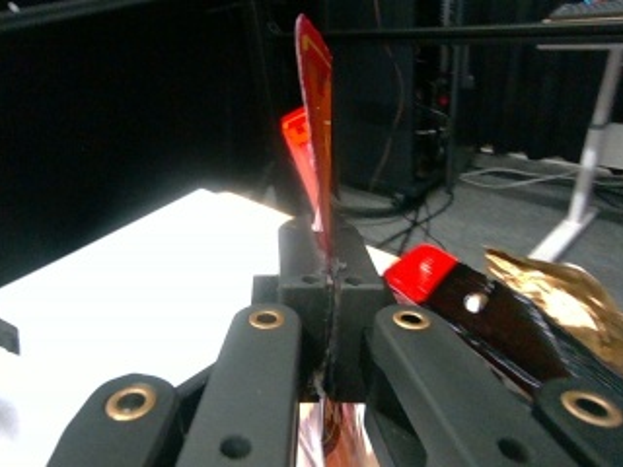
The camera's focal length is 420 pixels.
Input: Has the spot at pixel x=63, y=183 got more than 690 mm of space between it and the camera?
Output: Yes.
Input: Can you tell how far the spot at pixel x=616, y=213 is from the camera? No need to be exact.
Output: Depth: 172 cm.
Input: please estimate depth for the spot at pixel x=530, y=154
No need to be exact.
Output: I'd say 215 cm.
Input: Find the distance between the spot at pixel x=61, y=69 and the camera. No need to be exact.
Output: 109 cm.
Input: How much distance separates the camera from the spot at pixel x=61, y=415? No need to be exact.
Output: Depth: 41 cm.
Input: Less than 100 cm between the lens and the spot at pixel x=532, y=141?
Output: No.
